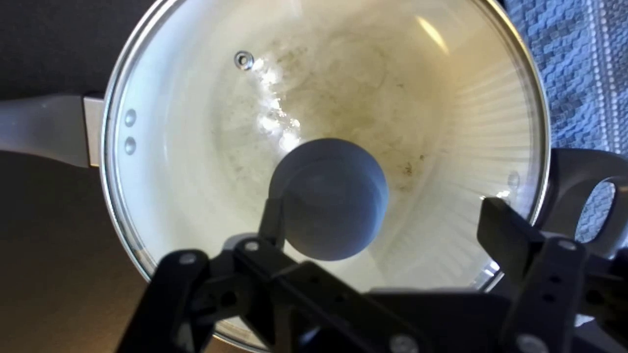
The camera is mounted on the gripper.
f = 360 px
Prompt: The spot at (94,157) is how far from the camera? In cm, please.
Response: around 26.3 centimeters

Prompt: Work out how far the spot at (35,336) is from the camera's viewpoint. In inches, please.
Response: around 13.6 inches

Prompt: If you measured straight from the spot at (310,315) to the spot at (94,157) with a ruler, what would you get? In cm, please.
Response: around 24.5 centimeters

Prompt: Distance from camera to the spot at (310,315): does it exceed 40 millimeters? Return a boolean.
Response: true

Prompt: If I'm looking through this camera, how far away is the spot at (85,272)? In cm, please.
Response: around 32.2 centimeters

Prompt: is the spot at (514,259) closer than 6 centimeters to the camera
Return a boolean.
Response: false

